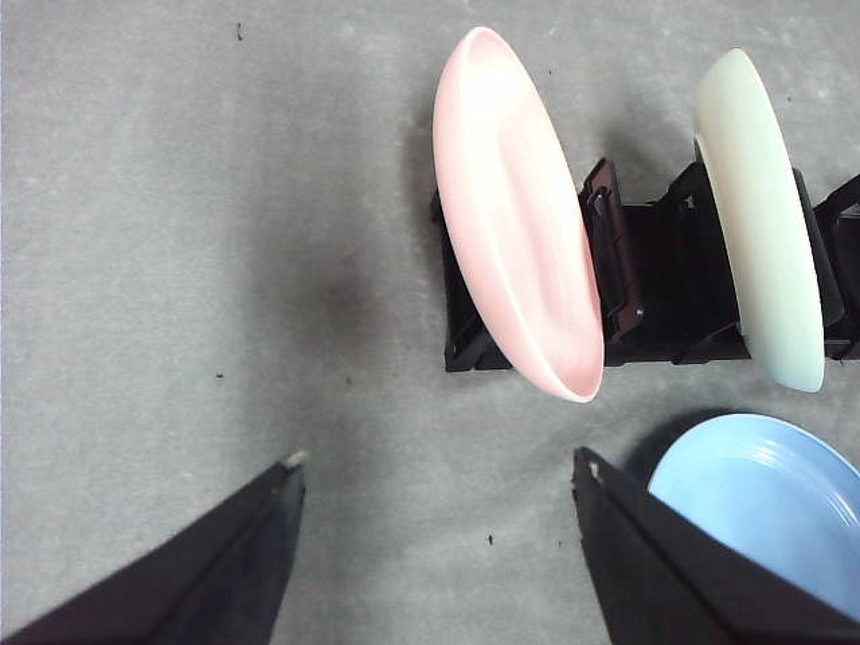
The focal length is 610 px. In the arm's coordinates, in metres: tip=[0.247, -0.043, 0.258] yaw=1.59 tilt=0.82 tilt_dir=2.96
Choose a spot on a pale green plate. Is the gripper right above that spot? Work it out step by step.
Pale green plate: at (759, 214)
Spot straight below the gripper: (355, 560)
Gap right in the picture ≈ 0.169 m
Gap up in the picture ≈ 0.141 m
Picture right, in the arm's axes = (cos(yaw), sin(yaw)) = (cos(1.59), sin(1.59)) = (-0.019, 1.000)
Picture up, in the arm's axes = (-sin(yaw), cos(yaw)) = (-1.000, -0.019)
Move = gap right · picture right + gap up · picture up = 0.169 · (-0.019, 1.000) + 0.141 · (-1.000, -0.019) = (-0.144, 0.166) m
New position = tip + move = (0.247, -0.043) + (-0.144, 0.166) = (0.103, 0.123) m
Distance to move = √((-0.144)² + 0.166²) = 0.220 m
Lined up (within 0.02 m)? 0.220 ≥ 0.02, so no
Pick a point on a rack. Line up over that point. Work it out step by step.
Rack: at (660, 282)
Spot straight below the gripper: (355, 560)
Gap right in the picture ≈ 0.199 m
Gap up in the picture ≈ 0.178 m
Picture right, in the arm's axes = (cos(yaw), sin(yaw)) = (cos(1.59), sin(1.59)) = (-0.019, 1.000)
Picture up, in the arm's axes = (-sin(yaw), cos(yaw)) = (-1.000, -0.019)
Move = gap right · picture right + gap up · picture up = 0.199 · (-0.019, 1.000) + 0.178 · (-1.000, -0.019) = (-0.182, 0.196) m
New position = tip + move = (0.247, -0.043) + (-0.182, 0.196) = (0.065, 0.153) m
Distance to move = √((-0.182)² + 0.196²) = 0.267 m
Already lined up (within 0.02 m)? 0.267 ≥ 0.02, so no
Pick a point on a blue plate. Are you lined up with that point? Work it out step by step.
Blue plate: at (767, 499)
Spot straight below the gripper: (355, 560)
Gap right in the picture ≈ 0.265 m
Gap up in the picture ≈ 0.039 m
Picture right, in the arm's axes = (cos(yaw), sin(yaw)) = (cos(1.59), sin(1.59)) = (-0.019, 1.000)
Picture up, in the arm's axes = (-sin(yaw), cos(yaw)) = (-1.000, -0.019)
Move = gap right · picture right + gap up · picture up = 0.265 · (-0.019, 1.000) + 0.039 · (-1.000, -0.019) = (-0.044, 0.264) m
New position = tip + move = (0.247, -0.043) + (-0.044, 0.264) = (0.203, 0.221) m
Distance to move = √((-0.044)² + 0.264²) = 0.268 m
Lined up (within 0.02 m)? 0.268 ≥ 0.02, so no
